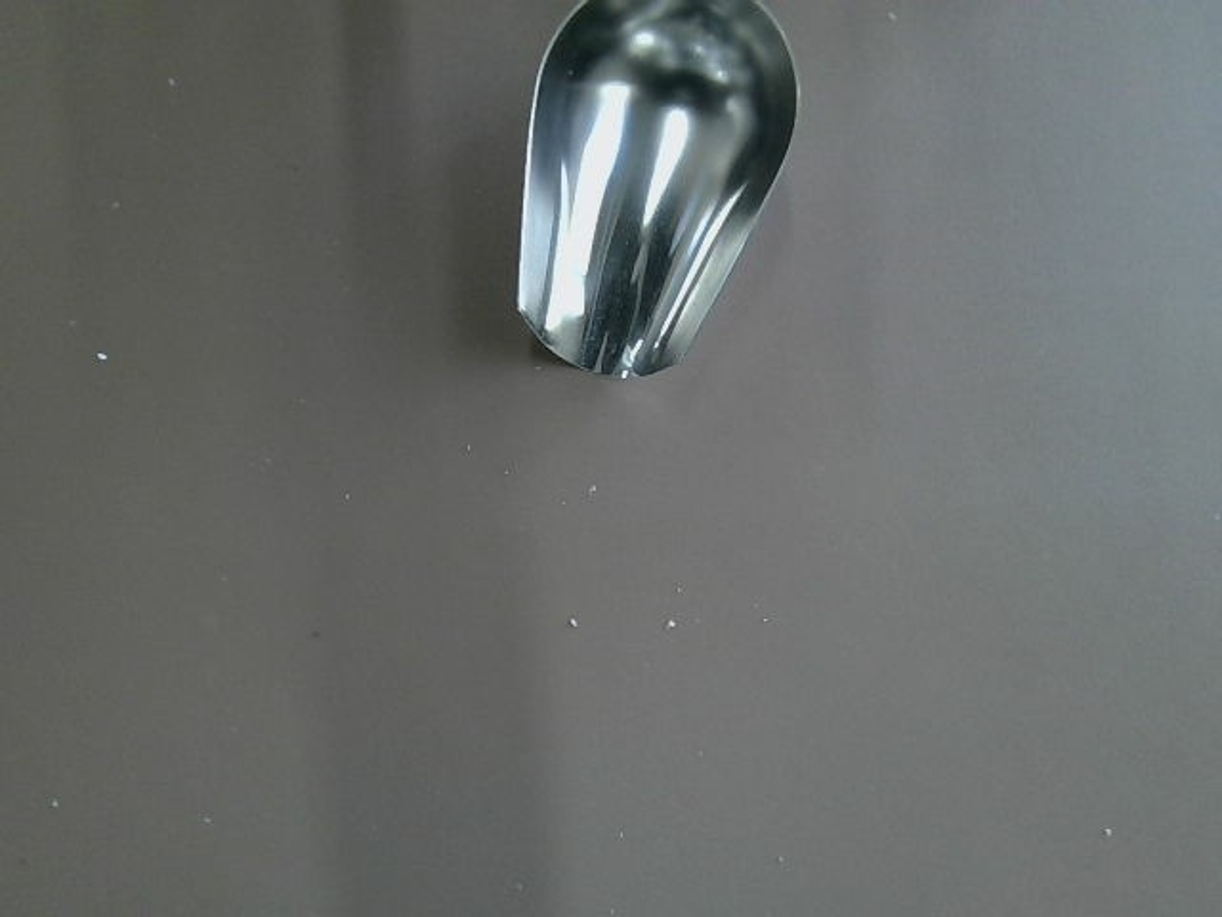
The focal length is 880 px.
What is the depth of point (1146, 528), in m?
0.35
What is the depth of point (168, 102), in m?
0.37
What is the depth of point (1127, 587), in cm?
35.2
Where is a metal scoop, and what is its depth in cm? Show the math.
Position in the image: (663, 115)
Edge pixels: (527, 172), (767, 196)
Apparent span = √((767 - 527)² + (196 - 172)²) = 241 px
True span ≈ 9.0 cm
Distance from the camera = focal length × true span / apparent span = 880 × 9.0 / 241 = 32.9 cm
